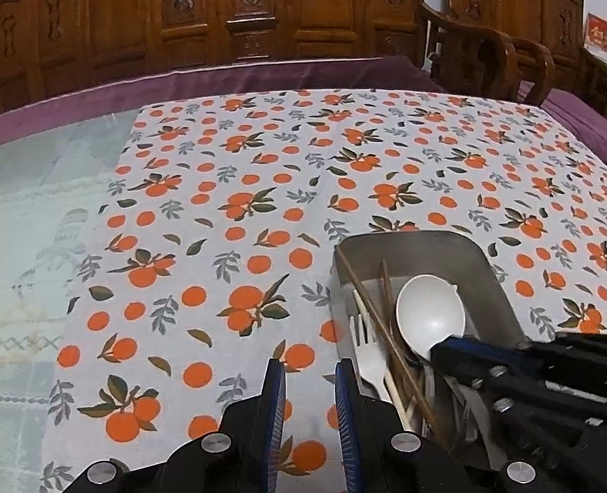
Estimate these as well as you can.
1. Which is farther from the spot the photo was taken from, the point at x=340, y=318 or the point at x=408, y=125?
point at x=408, y=125
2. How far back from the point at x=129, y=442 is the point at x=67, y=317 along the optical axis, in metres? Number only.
0.072
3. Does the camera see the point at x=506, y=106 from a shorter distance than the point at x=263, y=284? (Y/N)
N
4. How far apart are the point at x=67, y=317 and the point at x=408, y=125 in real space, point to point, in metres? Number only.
0.524
